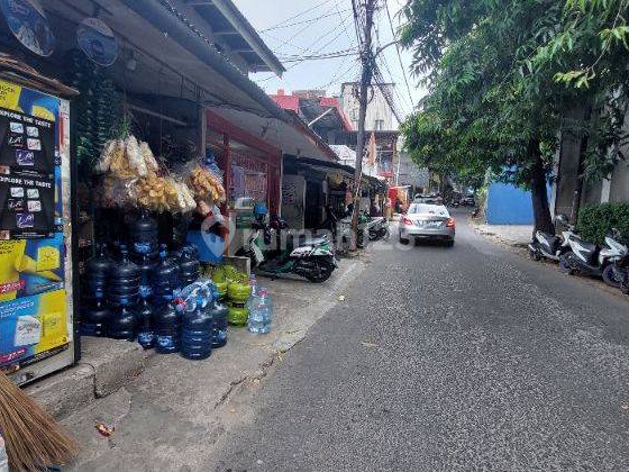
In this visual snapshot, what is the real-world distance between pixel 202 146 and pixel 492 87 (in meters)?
4.29

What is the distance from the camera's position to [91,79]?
3.52 meters

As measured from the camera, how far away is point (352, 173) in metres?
13.3

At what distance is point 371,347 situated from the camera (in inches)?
171

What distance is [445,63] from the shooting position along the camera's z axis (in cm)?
605

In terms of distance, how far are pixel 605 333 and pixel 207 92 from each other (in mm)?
5898

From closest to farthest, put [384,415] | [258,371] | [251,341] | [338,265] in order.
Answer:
1. [384,415]
2. [258,371]
3. [251,341]
4. [338,265]

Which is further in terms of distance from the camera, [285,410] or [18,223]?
[285,410]

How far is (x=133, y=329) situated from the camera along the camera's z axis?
3.56 metres

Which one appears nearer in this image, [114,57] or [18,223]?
[18,223]

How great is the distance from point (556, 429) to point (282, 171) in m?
9.38

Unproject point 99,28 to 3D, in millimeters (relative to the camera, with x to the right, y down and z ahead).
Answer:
(-1752, -1687, 3228)

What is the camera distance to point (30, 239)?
2.36 meters

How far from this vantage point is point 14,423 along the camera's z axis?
1.98m

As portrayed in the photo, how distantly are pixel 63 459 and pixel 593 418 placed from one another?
355 cm

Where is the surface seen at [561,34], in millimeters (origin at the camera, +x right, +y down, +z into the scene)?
(2268, -1856, 3723)

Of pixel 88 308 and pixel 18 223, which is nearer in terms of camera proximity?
pixel 18 223

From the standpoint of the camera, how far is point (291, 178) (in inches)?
491

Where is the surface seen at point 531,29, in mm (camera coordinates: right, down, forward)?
(2368, -2248, 4405)

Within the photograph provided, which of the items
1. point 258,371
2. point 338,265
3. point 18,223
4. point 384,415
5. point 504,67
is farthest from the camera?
point 338,265

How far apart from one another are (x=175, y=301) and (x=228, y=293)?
42.6 inches

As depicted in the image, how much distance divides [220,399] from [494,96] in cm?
536

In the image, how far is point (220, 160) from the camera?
7249mm
